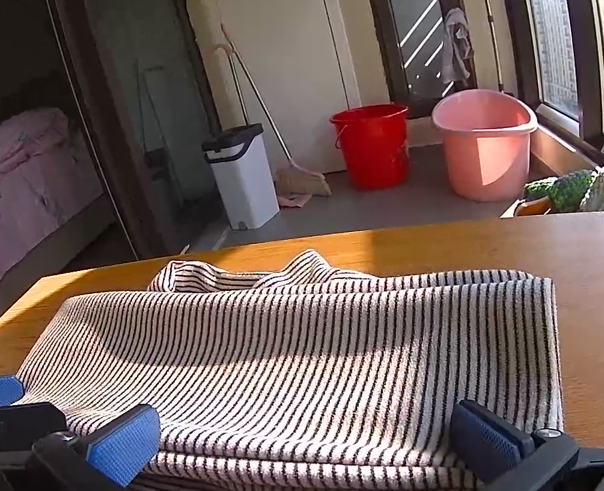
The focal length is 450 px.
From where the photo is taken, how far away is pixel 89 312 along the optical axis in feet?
0.809

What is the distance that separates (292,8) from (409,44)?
566 mm

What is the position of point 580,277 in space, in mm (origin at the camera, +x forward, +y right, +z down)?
(229, 166, 15)

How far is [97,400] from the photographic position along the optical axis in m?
0.194

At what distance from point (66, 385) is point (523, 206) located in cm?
142.2

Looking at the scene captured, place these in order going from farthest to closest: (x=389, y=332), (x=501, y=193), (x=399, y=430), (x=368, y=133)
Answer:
(x=368, y=133)
(x=501, y=193)
(x=389, y=332)
(x=399, y=430)

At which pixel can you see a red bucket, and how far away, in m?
[374,145], 1.809 m

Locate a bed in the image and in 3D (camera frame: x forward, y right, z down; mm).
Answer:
(11, 190), at (1480, -1133, -252)

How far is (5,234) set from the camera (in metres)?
1.446

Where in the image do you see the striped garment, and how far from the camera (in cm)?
[299, 352], 16.5 cm

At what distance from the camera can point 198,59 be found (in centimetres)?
203.0

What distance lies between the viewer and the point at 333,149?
212.8 centimetres

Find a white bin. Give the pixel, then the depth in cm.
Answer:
(242, 175), 170.4 cm

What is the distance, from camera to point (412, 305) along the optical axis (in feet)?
0.518

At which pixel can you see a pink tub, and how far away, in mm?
(485, 151), 1479 mm

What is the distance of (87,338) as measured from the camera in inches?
9.28

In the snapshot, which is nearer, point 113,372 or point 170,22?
point 113,372

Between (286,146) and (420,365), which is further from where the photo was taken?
(286,146)

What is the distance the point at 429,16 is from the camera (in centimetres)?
186.0

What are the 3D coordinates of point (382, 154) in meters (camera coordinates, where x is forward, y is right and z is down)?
(1.825, 0.333, -0.386)

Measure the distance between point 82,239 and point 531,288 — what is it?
2.093 m

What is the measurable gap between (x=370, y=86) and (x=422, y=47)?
1.068 feet
